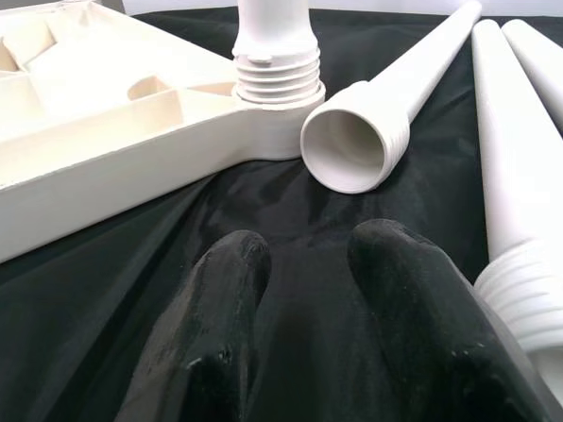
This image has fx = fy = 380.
**Estimate depth: the spot at pixel column 145, row 361.**
6.2 cm.

**Is the spot at pixel column 366, row 291 more in the foreground than the spot at pixel column 196, row 159? Write 1 for yes and 0 for no.**
1

**So how far away from us is the spot at pixel column 413, row 243 in this picture?**
7.9 cm.

**Depth of the spot at pixel column 85, row 161 from the viewer?**
16.0 cm.

